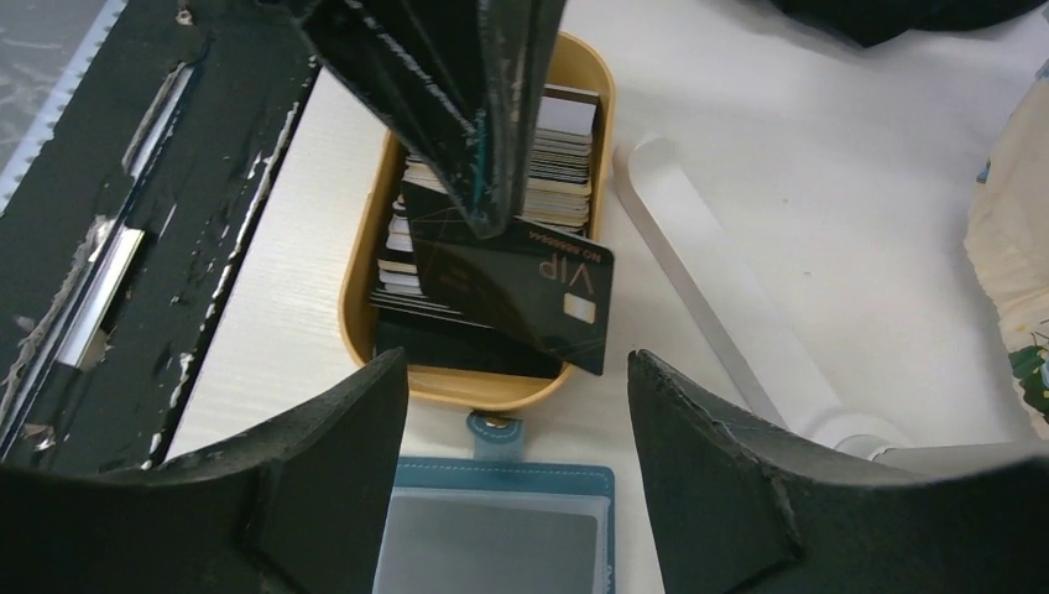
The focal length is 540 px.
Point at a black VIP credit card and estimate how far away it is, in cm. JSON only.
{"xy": [526, 279], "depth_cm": 18.6}
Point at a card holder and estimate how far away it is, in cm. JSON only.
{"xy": [500, 526], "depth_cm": 21.7}
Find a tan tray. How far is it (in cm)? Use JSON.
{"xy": [577, 68], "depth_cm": 27.0}
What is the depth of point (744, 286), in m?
0.252
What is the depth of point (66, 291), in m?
0.248
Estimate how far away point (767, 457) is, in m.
0.076
